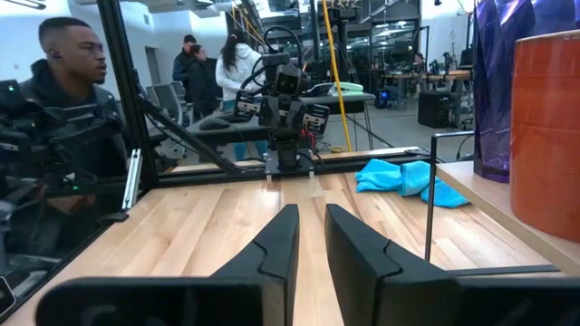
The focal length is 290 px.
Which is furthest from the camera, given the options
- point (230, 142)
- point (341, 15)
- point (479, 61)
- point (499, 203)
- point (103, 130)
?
point (341, 15)

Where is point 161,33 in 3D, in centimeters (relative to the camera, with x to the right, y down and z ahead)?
(-182.5, -188.7, 419.0)

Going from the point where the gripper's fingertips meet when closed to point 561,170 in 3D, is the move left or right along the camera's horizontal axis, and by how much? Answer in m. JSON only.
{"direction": "right", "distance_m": 0.145}

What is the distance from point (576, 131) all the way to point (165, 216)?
600 millimetres

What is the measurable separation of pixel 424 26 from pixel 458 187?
490.0 cm

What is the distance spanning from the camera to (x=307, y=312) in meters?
0.32

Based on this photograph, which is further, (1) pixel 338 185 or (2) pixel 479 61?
(1) pixel 338 185

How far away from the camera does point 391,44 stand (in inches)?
174.91

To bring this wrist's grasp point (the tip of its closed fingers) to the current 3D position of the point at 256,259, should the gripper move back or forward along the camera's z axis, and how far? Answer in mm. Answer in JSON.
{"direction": "back", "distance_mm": 44}

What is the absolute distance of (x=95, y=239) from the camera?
20.45 inches

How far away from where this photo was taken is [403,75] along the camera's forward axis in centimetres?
440.1

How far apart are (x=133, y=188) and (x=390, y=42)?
4.62 m

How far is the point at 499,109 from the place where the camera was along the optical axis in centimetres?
25.5

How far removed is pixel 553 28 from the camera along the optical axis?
0.724 ft

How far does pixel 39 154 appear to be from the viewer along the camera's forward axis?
690 millimetres

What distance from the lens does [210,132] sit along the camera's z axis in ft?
3.71

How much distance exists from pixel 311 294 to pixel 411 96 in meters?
4.78

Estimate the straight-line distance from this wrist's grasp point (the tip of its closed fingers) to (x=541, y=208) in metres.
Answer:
0.16

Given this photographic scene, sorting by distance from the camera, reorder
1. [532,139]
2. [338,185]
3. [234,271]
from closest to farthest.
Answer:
[234,271] → [532,139] → [338,185]

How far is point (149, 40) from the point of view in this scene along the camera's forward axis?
4.16 m

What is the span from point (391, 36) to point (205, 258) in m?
4.81

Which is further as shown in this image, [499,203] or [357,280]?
[499,203]

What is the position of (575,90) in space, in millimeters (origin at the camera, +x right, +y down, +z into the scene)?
(149, -39, 152)

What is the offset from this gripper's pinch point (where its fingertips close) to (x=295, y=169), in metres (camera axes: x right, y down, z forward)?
(0.007, -0.008, 0.632)

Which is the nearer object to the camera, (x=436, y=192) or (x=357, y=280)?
(x=357, y=280)

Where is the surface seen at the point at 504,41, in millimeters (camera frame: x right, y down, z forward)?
(180, -104, 244)

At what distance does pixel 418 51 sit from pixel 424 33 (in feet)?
0.92
